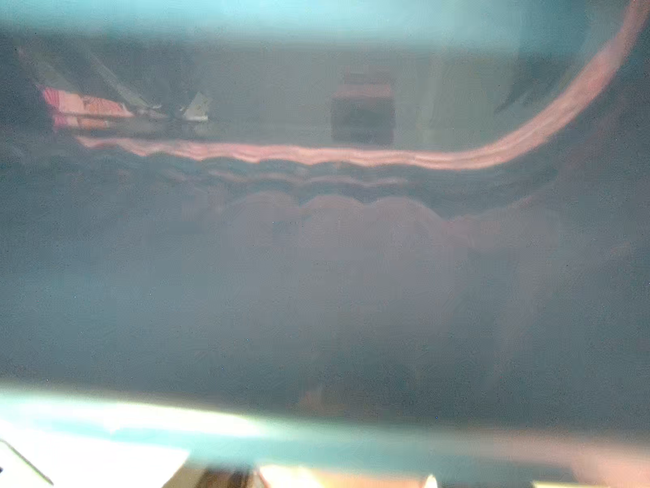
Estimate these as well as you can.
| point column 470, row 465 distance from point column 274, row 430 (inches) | 1.7 |
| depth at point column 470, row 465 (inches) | 2.3 |
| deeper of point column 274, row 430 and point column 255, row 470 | point column 255, row 470 |
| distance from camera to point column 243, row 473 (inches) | 3.2 |
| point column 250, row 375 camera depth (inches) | 2.3 |
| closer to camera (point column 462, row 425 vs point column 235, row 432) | point column 462, row 425 |
